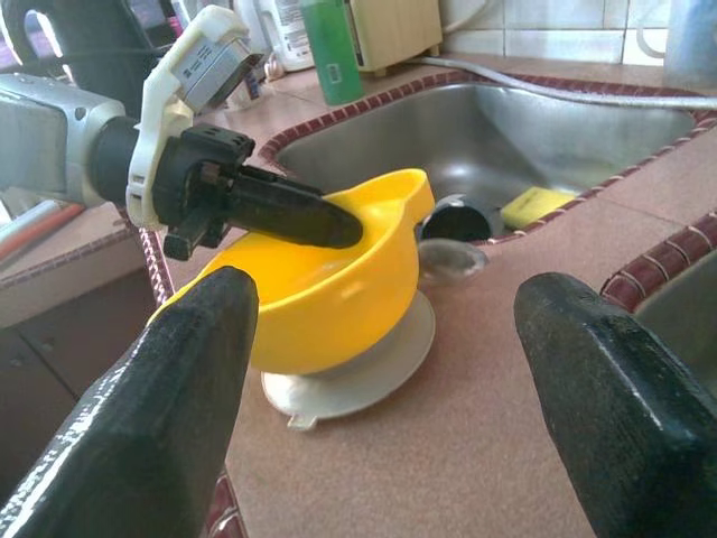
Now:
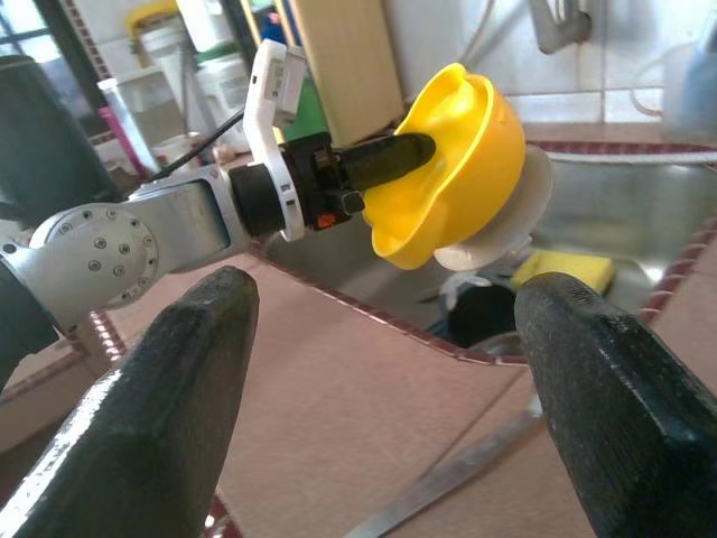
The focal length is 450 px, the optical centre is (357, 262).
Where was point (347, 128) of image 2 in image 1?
[378, 52]
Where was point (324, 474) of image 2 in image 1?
hidden
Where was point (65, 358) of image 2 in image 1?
[120, 232]
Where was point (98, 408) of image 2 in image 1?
on the gripper
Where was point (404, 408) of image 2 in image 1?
hidden
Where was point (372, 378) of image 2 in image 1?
hidden
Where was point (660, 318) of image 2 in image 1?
[544, 228]
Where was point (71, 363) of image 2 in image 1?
[124, 236]
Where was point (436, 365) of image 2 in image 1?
hidden
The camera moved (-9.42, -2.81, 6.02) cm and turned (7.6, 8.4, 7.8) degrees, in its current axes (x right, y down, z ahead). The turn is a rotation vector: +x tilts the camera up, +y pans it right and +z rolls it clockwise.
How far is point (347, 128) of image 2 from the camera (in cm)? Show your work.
Match in image 1: (378, 52)
Lens distortion: small
Without the rotation = (378, 52) rotated by (-7.6, -8.4, -7.8) degrees = (289, 123)
Disparity in x = 289 - 347 = -58 px
Pixels from centre = 289 - 357 = -68 px
Depth = (focal length · move right - pixels from centre · move ahead) / disparity = (450 · (-9.42) - (-68) · 6.02) / (-58) = (-4239 - (-409.36)) / (-58) = -3829.64 / (-58) = 66.0 cm
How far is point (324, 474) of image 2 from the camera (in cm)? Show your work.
Match in image 1: hidden, so can't triangulate
Depth ≈ 22.4 cm
